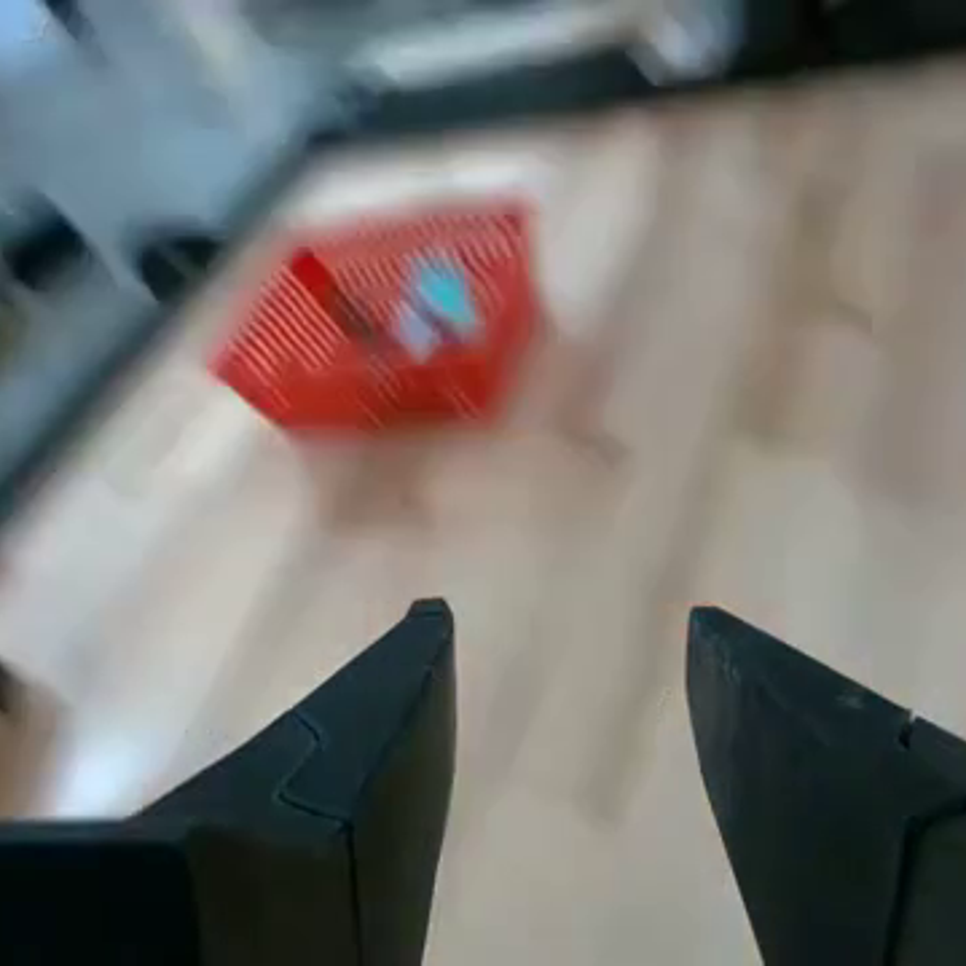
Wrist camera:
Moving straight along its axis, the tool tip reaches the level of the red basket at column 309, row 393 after 30.5 centimeters.
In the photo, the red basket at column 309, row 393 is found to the left of the gripper.
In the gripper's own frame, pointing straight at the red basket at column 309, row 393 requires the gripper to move down.
